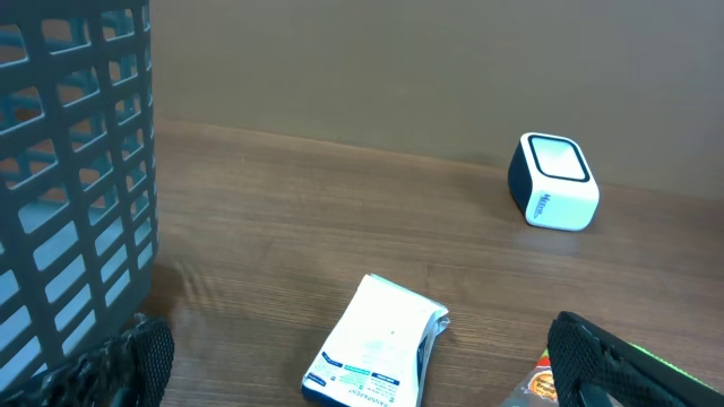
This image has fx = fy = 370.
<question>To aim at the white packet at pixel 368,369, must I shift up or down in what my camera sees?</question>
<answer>down</answer>
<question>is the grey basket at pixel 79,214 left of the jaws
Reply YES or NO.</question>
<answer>YES</answer>
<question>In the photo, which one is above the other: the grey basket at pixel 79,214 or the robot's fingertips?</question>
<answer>the grey basket at pixel 79,214</answer>
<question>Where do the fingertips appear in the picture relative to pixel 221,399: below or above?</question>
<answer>above</answer>
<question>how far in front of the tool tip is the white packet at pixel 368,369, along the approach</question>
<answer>approximately 4.1 inches</answer>
